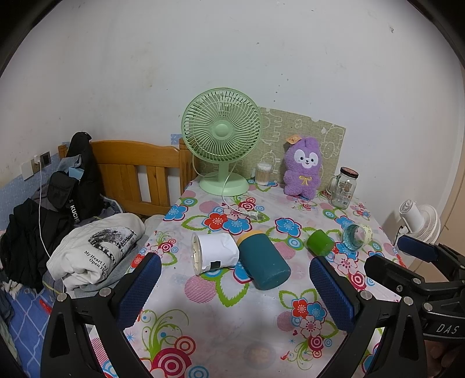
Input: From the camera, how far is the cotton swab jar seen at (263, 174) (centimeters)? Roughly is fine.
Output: 66 centimeters
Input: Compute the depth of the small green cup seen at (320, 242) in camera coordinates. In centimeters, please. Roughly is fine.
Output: 35 centimeters
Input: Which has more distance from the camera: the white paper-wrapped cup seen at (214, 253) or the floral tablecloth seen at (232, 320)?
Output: The white paper-wrapped cup
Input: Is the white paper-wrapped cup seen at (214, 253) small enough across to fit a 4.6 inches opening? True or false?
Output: True
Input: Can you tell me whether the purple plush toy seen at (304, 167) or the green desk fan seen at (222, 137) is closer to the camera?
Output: The green desk fan
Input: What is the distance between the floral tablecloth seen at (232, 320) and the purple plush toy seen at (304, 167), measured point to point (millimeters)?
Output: 517 millimeters
